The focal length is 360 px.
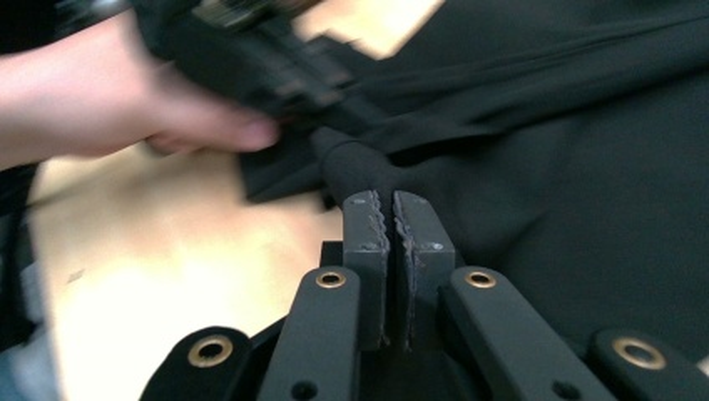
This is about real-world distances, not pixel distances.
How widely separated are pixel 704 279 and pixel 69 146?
26.9cm

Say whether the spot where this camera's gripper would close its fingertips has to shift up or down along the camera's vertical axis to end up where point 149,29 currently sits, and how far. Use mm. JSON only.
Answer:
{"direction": "up", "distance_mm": 72}

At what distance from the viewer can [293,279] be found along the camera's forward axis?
19.0cm

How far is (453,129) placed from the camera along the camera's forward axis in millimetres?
177

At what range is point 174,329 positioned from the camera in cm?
19.1

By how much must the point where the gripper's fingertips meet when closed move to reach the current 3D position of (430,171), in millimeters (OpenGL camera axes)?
(27, 20, -57)

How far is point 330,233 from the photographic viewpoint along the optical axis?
0.652 feet

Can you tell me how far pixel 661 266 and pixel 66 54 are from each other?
258mm

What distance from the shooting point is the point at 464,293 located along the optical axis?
66 mm

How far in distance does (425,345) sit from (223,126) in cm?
14.4

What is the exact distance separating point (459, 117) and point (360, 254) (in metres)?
0.128

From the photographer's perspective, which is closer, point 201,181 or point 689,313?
point 689,313

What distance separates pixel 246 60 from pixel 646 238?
0.166 m

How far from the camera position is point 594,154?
0.547 feet

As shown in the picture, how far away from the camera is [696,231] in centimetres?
12.9

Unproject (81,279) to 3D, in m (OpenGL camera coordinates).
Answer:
(-0.171, -0.050, -0.226)

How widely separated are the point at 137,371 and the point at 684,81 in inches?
12.02

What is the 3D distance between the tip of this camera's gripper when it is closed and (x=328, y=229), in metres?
0.091

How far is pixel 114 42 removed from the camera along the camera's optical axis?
0.164 m

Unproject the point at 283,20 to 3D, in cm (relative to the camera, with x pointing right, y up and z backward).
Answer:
(-3.4, 8.7, -17.6)

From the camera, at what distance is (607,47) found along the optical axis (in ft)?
0.579

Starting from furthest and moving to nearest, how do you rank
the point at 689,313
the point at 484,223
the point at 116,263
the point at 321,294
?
the point at 116,263 → the point at 484,223 → the point at 689,313 → the point at 321,294

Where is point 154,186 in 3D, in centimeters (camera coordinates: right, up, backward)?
(-13.9, 1.0, -25.3)

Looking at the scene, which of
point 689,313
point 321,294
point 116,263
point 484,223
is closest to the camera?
point 321,294

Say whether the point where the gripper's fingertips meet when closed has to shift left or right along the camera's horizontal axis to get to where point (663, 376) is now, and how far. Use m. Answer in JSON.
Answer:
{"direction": "right", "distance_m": 0.034}

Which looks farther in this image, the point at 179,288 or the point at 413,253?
the point at 179,288

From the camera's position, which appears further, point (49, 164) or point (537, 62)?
point (49, 164)
